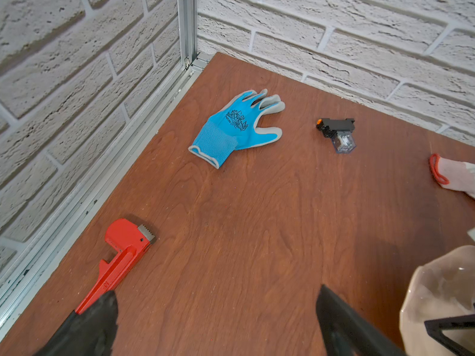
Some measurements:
[request] Moving at the same steady speed straight from the camera, which could the gripper reach last, the blue glove @ [235, 127] or the red pipe wrench @ [118, 257]?
[reply] the blue glove
[request] An arm moving in from the image's right side grabs the first object it reaches horizontally. Which is it, the blue glove @ [235, 127] or the red pipe wrench @ [118, 257]?
[reply] the blue glove
[request] Moving straight at a fixed speed, which of the red pipe wrench @ [118, 257] or the blue glove @ [235, 127] would take the camera fewer seconds to touch?
[reply] the red pipe wrench
[request] After a horizontal flip (left swapped with right), which half of the image would the red pipe wrench @ [118, 257] be in, left or right?
[reply] right
